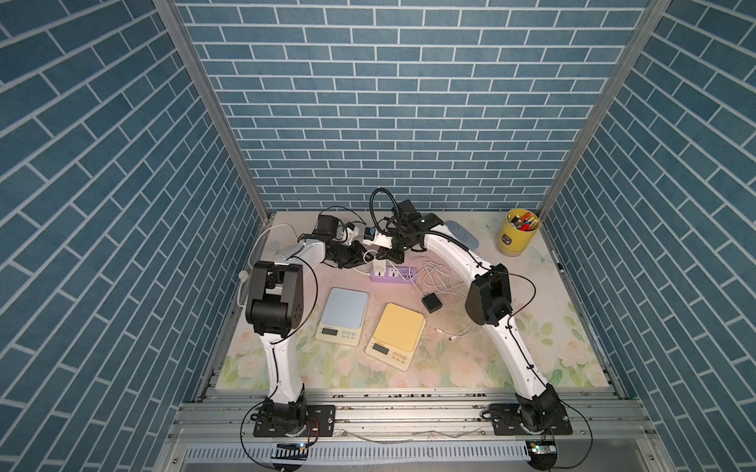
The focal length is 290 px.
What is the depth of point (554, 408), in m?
0.67
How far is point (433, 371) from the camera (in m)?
0.84
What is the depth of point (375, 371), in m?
0.84
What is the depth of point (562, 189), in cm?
113.5
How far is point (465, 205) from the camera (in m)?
1.24
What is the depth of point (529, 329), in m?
0.92
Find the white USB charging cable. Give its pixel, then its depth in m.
(427, 275), 1.017 m
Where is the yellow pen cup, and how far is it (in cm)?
(517, 232), 100.5 cm
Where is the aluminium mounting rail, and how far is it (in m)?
(407, 411), 0.780 m
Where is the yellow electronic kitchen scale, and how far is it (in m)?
(393, 342), 0.862 m
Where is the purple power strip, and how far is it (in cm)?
(393, 274), 100.8 cm
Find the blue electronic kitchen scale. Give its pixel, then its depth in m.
(343, 316), 0.908 m
